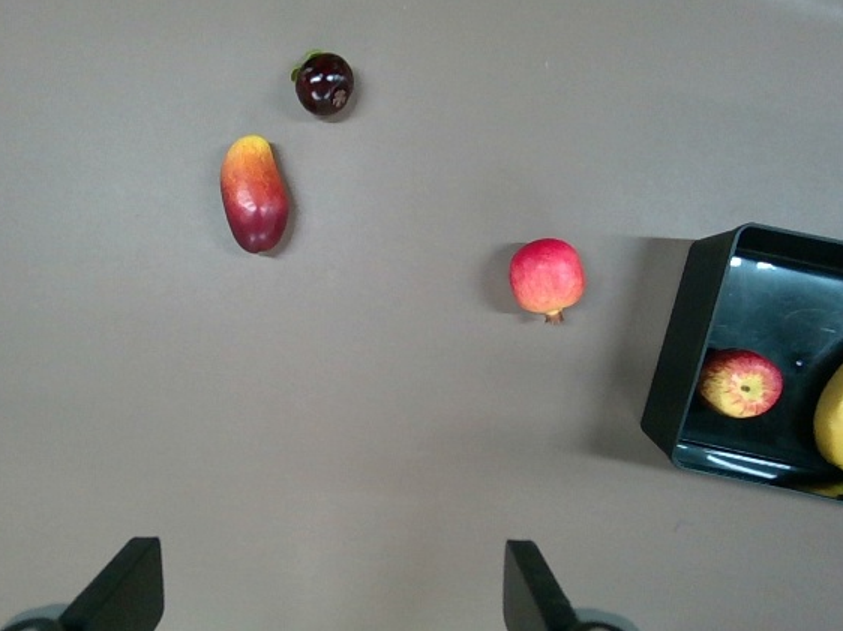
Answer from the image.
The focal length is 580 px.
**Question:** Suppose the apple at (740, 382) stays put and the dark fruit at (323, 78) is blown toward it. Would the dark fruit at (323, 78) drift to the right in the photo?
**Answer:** yes

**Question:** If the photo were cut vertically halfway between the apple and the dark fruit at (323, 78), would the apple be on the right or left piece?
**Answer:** right

